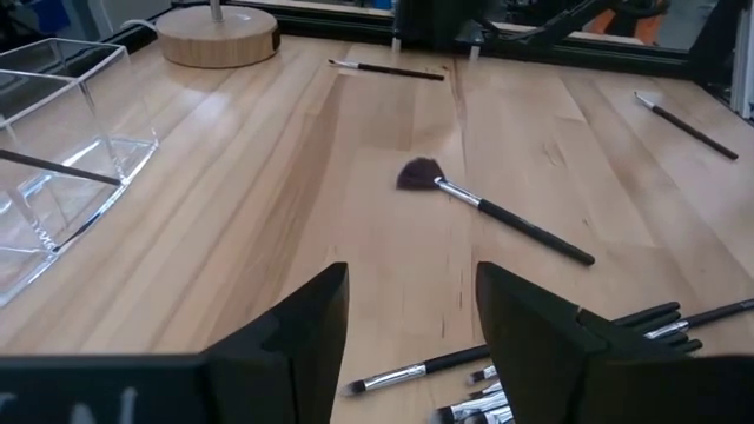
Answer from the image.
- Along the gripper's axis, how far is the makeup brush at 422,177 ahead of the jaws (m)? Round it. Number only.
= 0.20
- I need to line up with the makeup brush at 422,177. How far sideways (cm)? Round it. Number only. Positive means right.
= 2
